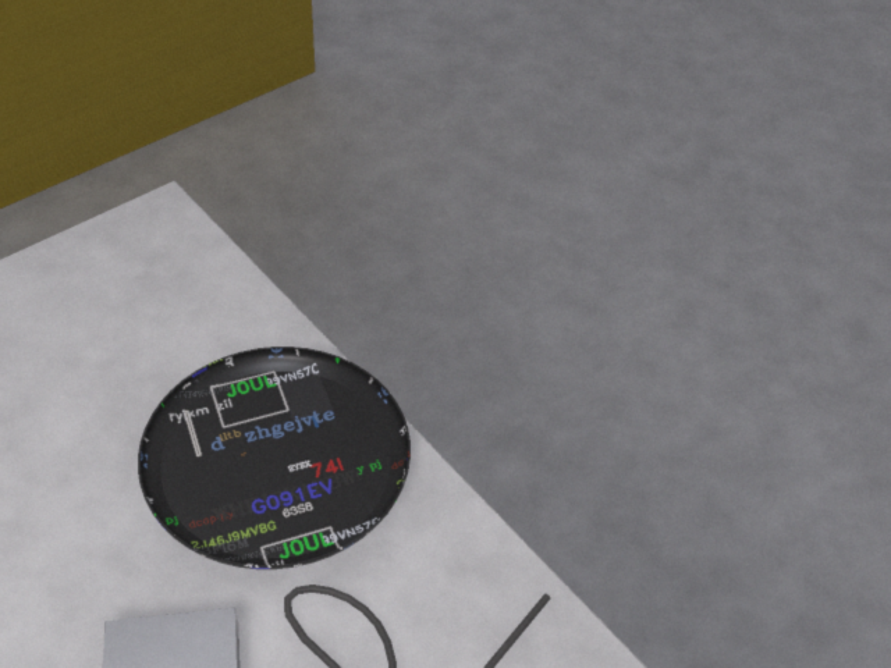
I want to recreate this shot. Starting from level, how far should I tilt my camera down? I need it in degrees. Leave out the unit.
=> 49
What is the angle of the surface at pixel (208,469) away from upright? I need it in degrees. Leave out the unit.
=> 90
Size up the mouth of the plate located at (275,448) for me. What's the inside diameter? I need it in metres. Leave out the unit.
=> 0.19
